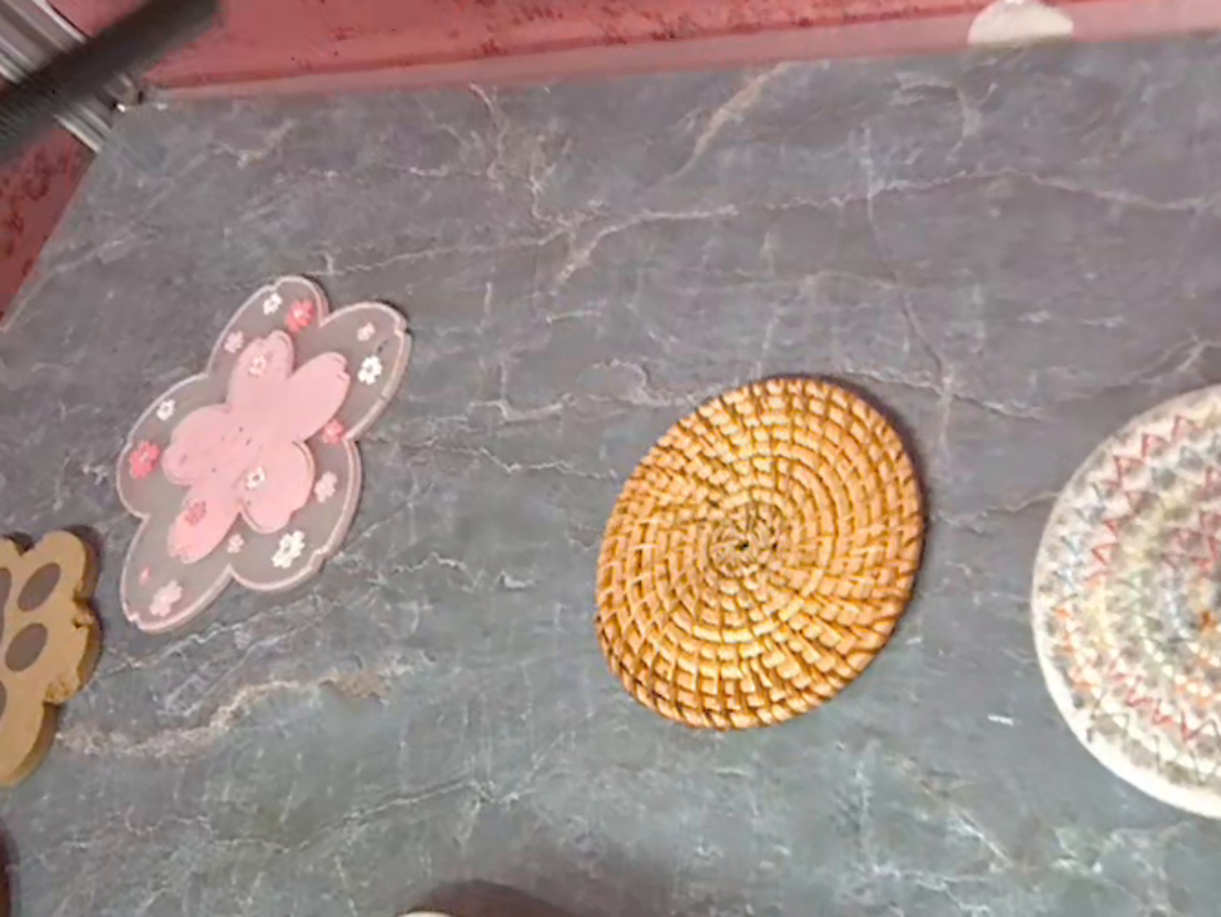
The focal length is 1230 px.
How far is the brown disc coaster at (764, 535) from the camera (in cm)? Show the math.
Physical span ≈ 10.5 cm
Opposite edges: (702, 727), (817, 381)
Span in the image = √((817 - 702)² + (727 - 381)²) = 365 px
Distance = focal length · physical span / span in the image = 1230 · 10.5 / 365 = 35.4 cm
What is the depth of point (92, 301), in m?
0.63
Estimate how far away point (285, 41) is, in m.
0.65
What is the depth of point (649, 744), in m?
0.36
